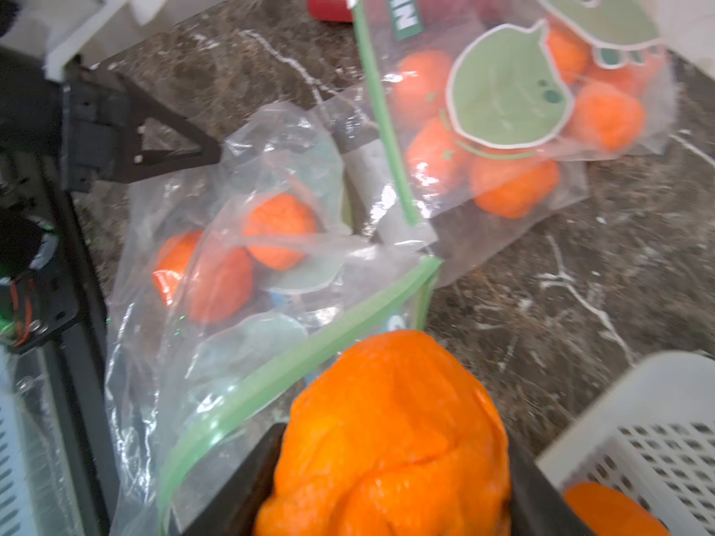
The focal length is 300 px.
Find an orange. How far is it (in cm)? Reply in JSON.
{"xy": [391, 427], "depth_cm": 6.9}
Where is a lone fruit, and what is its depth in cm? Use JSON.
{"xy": [610, 508], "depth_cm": 19.4}
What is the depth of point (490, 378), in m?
0.263
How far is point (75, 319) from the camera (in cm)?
29.4
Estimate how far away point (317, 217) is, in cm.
28.3
